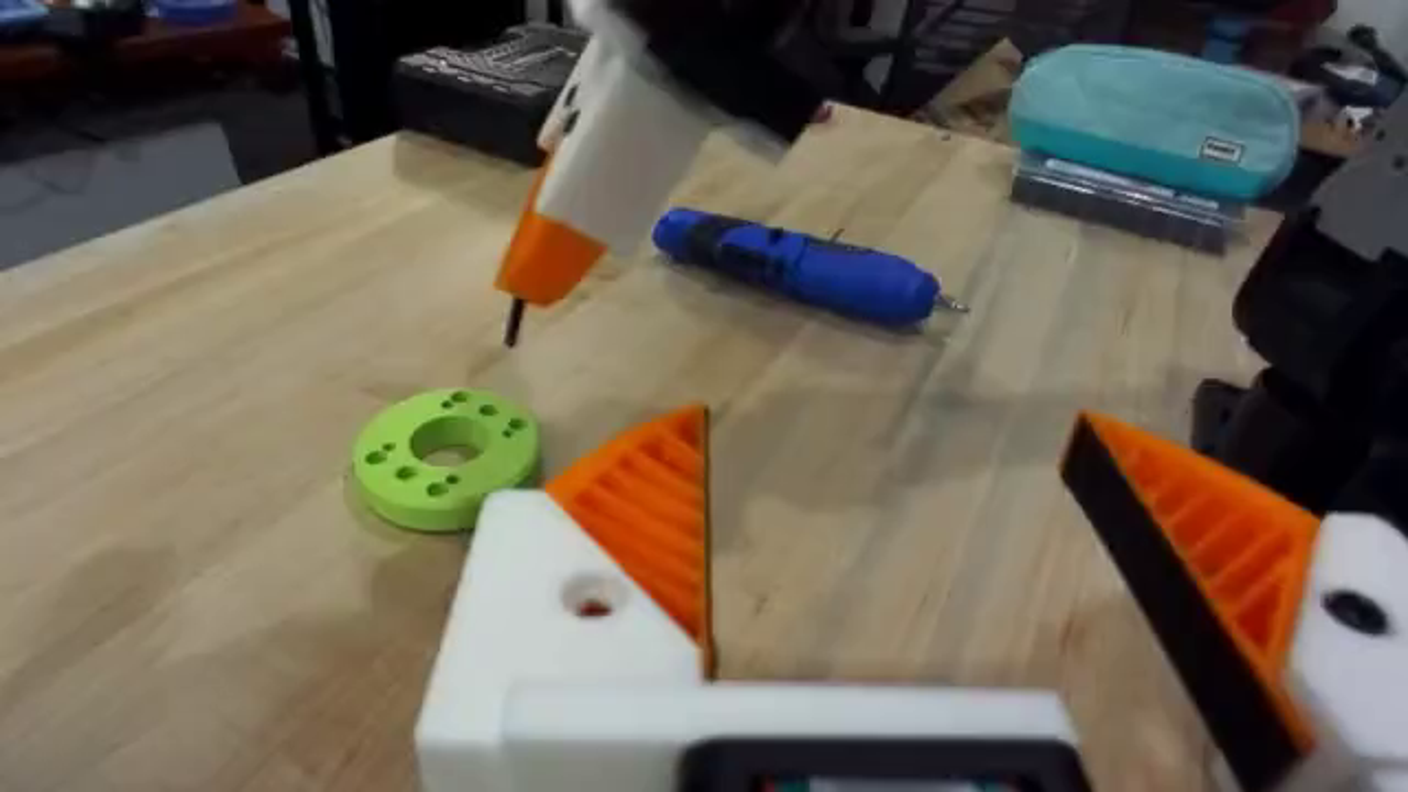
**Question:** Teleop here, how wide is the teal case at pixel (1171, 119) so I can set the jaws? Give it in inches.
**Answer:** roughly 4.6 inches

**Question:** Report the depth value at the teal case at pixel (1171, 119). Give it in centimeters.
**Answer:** roughly 70.9 centimeters

